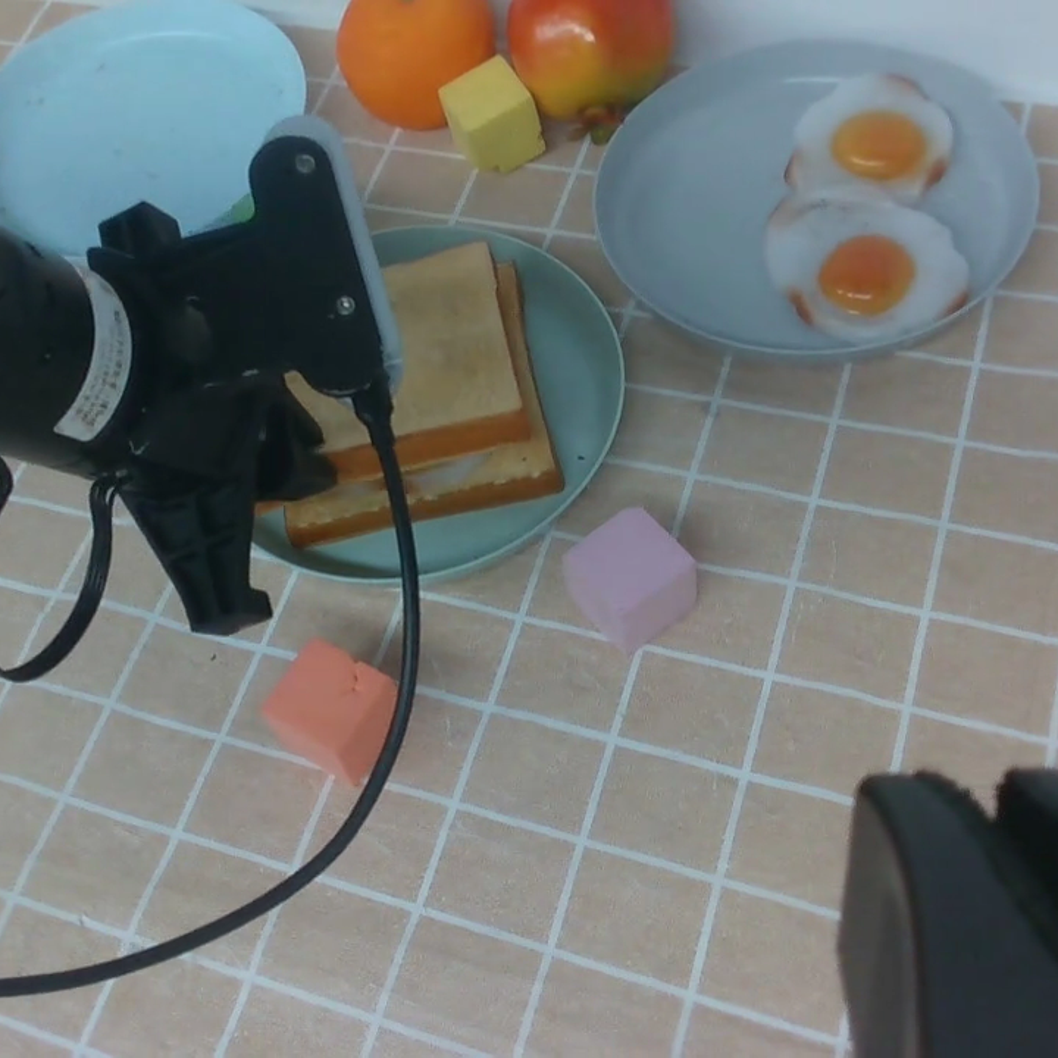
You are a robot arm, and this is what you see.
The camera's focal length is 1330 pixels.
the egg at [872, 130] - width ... 6.9cm
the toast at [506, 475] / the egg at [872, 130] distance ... 24.5cm
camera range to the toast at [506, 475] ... 53.2cm
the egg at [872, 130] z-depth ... 60.6cm
